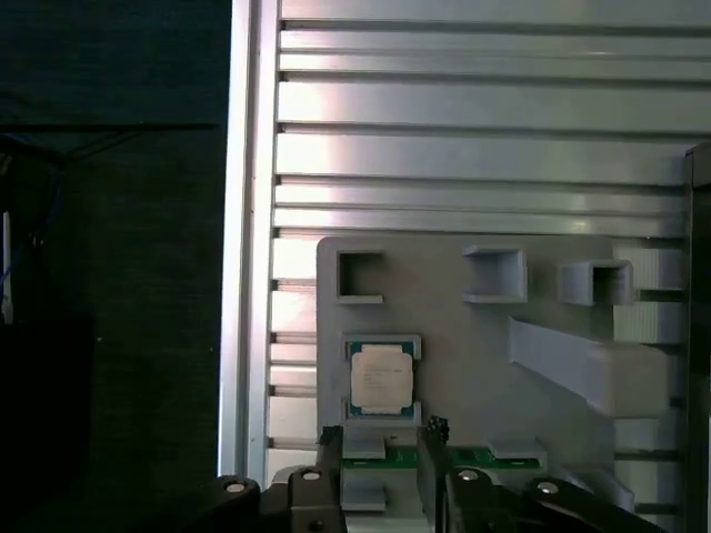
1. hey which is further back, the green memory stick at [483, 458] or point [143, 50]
Point [143, 50], by depth.
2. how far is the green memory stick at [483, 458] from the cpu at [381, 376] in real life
I get 9.2cm.
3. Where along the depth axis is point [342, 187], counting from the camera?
It's about 33.4cm away.
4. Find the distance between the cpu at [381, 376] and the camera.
Maybe 30.8cm.
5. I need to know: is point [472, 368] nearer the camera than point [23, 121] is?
yes
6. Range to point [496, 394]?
About 32.2cm.
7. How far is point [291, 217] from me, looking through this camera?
It's roughly 33.4cm from the lens.
